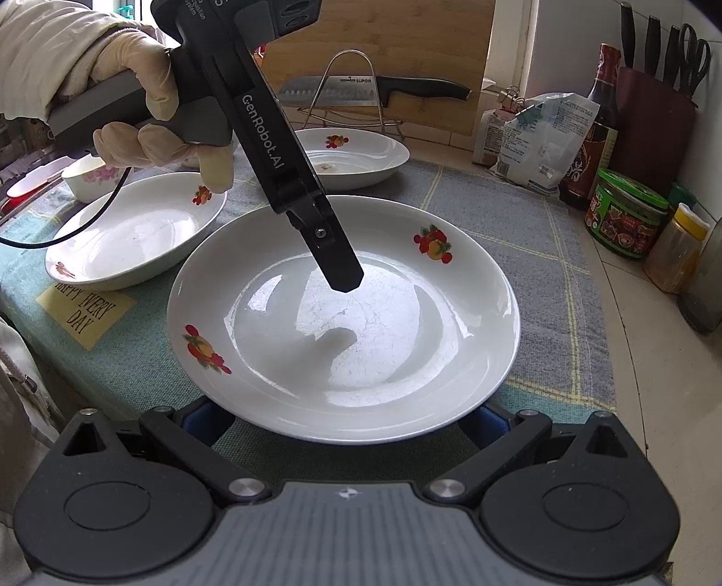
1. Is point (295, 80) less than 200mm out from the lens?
no
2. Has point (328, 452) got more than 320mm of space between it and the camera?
no
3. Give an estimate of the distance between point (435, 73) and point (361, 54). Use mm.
107mm
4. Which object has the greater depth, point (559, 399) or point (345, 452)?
Probably point (559, 399).
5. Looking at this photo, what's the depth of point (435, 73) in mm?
About 404mm from the camera.
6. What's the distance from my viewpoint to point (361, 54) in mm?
396mm from the camera.
